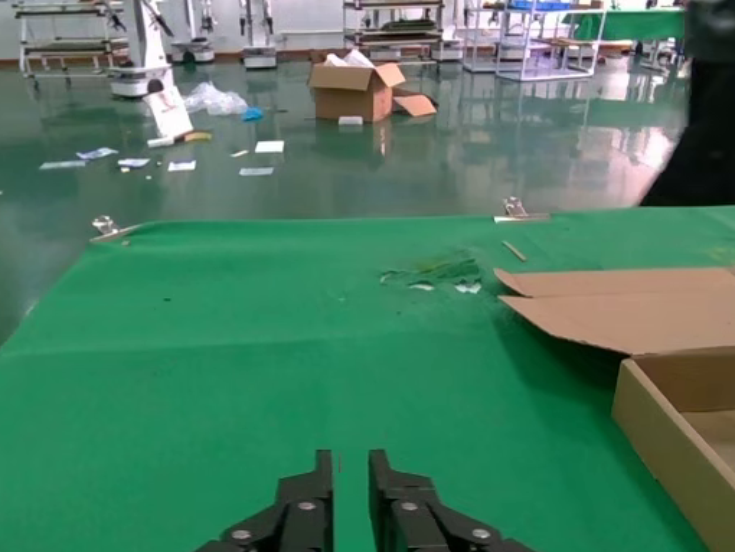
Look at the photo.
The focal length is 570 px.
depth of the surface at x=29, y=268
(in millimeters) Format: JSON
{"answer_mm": 2042}
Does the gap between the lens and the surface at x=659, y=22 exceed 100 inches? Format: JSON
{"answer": true}
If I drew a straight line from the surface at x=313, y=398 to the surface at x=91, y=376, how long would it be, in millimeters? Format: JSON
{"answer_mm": 190}
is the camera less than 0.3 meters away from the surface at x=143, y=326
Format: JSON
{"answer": false}
